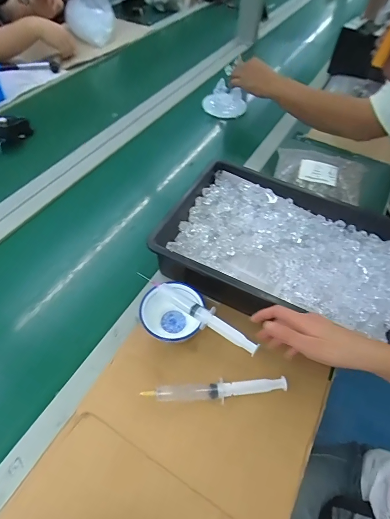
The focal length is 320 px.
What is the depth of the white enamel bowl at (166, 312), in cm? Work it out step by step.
Opposite edges: (139, 306), (204, 306)
Physical span ≈ 10.1 cm
Span in pixels = 204 - 139 = 65 px
Distance = focal length * physical span / span in pixels = 320 * 10.1 / 65 = 49.7 cm
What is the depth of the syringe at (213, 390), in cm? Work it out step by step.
Opposite edges: (141, 395), (287, 384)
Physical span ≈ 20.7 cm
Span in pixels = sqrt((287 - 141)^2 + (395 - 384)^2) = 146 px
Distance = focal length * physical span / span in pixels = 320 * 20.7 / 146 = 45.4 cm
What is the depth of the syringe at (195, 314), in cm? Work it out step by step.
Opposite edges: (138, 272), (254, 354)
Physical span ≈ 21.2 cm
Span in pixels = sqrt((254 - 138)^2 + (354 - 272)^2) = 142 px
Distance = focal length * physical span / span in pixels = 320 * 21.2 / 142 = 47.8 cm
